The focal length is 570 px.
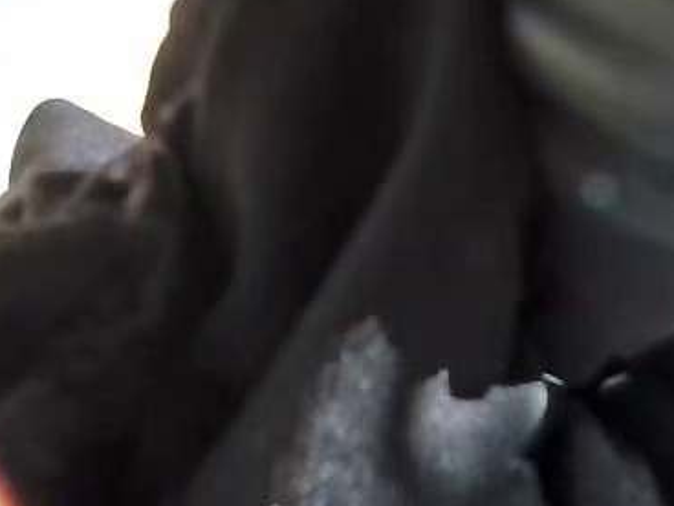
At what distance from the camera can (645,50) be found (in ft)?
0.227

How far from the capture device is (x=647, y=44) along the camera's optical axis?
6.9 centimetres

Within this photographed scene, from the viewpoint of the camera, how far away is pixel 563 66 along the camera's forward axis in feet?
0.248

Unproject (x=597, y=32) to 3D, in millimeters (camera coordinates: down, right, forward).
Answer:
(-27, 32, 71)

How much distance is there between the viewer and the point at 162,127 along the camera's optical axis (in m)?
0.092

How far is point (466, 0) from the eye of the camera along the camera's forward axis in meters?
0.078

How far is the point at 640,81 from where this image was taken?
71 mm

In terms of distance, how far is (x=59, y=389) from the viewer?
8.4 centimetres

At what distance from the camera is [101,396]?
3.31 inches

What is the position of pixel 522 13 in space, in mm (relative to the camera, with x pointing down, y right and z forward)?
(-31, 24, 77)

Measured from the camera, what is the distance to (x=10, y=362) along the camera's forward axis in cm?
8.6
